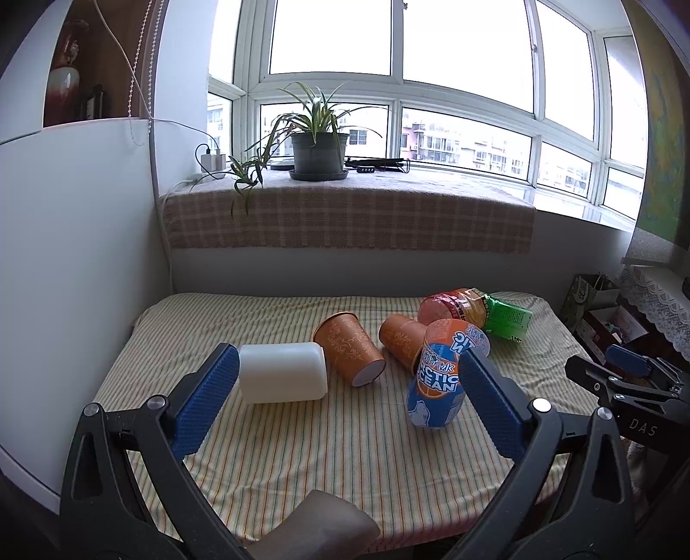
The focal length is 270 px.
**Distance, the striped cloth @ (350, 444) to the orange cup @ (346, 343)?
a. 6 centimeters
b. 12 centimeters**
b.

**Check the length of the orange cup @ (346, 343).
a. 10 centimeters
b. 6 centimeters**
a.

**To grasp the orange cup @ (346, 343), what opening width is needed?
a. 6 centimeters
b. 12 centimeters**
a.

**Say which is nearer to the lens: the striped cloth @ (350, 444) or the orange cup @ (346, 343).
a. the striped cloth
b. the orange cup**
a.

